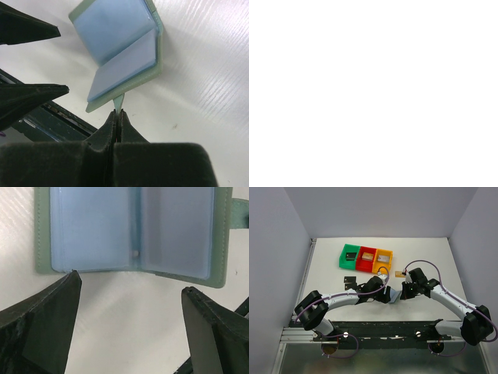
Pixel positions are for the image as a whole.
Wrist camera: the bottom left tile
Input: How far left or right should I steer the arm to line up with the card holder located at (136, 204)? Answer in centimetres. Number only. Use signs: + is right.
Output: +0.3
Input: How far ahead of your fingertips is the card holder located at (136, 204), counting only the way the gripper faces? Answer in centimetres. Number only.
Output: 8.2
